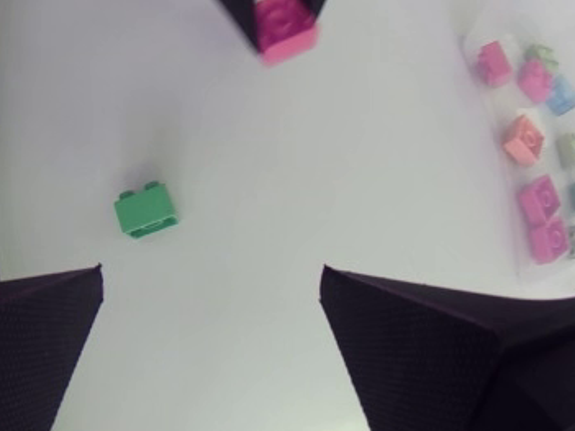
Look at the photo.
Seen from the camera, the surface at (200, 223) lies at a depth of 231 mm.
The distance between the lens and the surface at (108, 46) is 237 mm.
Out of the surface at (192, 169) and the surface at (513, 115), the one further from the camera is the surface at (513, 115).
